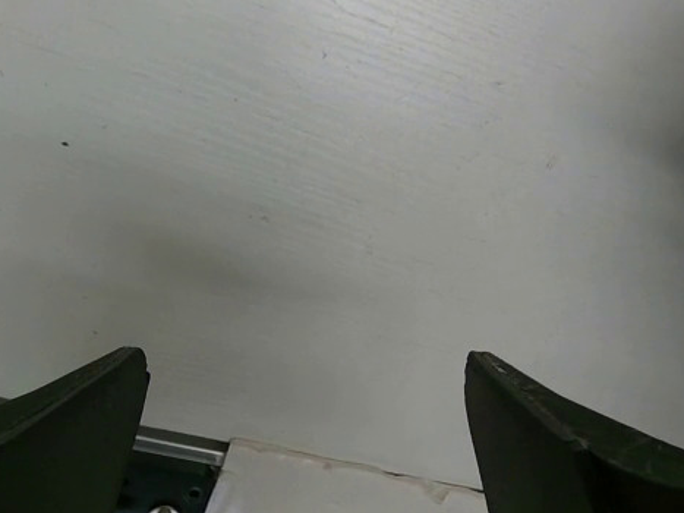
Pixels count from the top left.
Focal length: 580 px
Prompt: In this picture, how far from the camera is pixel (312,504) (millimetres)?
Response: roughly 344 millimetres

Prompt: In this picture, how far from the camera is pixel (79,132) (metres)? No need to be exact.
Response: roughly 0.25 metres

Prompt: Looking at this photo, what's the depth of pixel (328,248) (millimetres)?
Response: roughly 288 millimetres

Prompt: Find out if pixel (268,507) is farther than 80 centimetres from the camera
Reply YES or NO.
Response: NO

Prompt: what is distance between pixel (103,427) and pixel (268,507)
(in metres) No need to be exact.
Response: roughly 0.25 metres

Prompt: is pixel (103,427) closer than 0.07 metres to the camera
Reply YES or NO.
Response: NO

